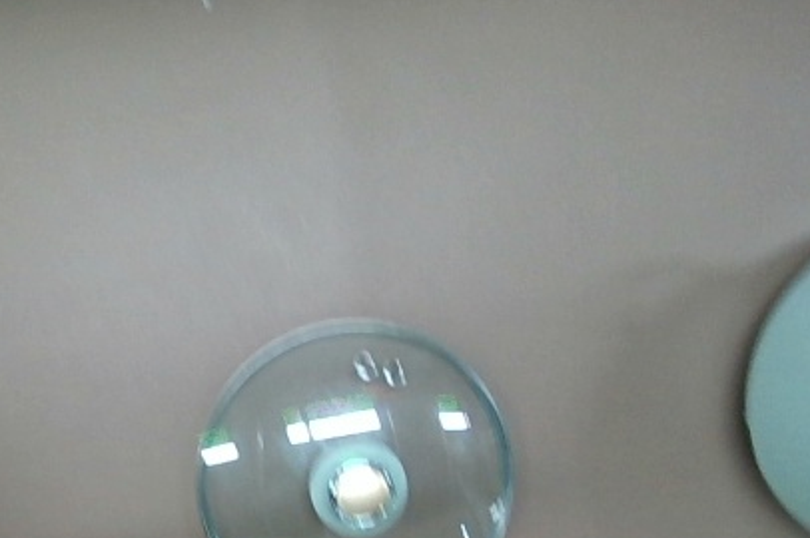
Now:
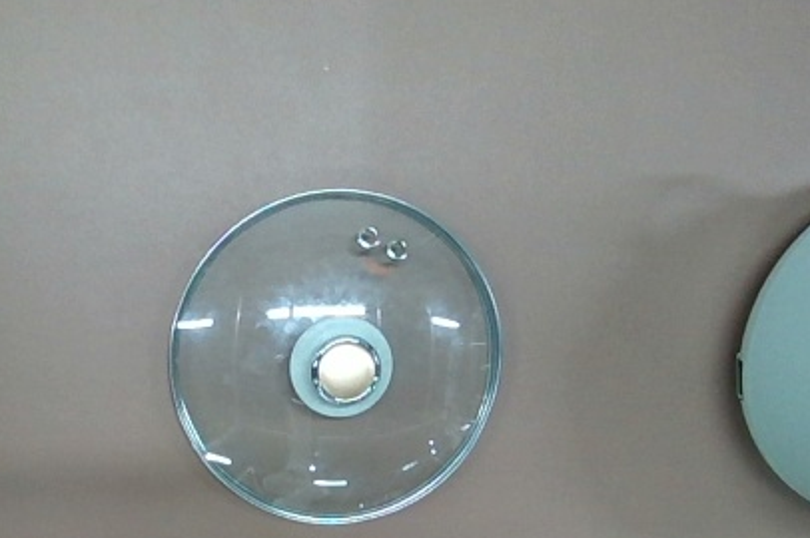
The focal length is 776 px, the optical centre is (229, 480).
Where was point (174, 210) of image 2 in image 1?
[185, 366]
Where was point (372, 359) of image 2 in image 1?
[384, 478]
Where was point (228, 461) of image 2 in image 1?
out of view
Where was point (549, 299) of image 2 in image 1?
[548, 393]
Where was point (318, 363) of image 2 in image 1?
[334, 489]
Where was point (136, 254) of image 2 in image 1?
[156, 409]
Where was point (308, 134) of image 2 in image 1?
[296, 281]
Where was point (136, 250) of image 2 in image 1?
[155, 406]
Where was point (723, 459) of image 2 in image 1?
[753, 518]
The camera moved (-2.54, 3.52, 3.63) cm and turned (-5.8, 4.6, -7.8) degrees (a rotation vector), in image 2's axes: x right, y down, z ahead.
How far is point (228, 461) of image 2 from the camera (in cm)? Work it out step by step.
Same point in image 1: out of view, so can't triangulate
Depth ≈ 57.4 cm
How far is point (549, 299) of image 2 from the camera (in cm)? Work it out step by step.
Same point in image 1: (548, 393)
Lens distortion: small
Without the rotation = (548, 393) rotated by (5.8, -4.6, 7.8) degrees = (495, 356)
Shift in y = 356 − 299 = 57 px
Pixels from centre = 356 − 480 = -124 px
Depth = (focal length × move down − pixels from centre × move ahead) ÷ shift = (776 × 3.52 − (-124) × 3.63) ÷ 57 = (2731.52 − (-450.12)) ÷ 57 = 3181.64 ÷ 57 = 55.8 cm
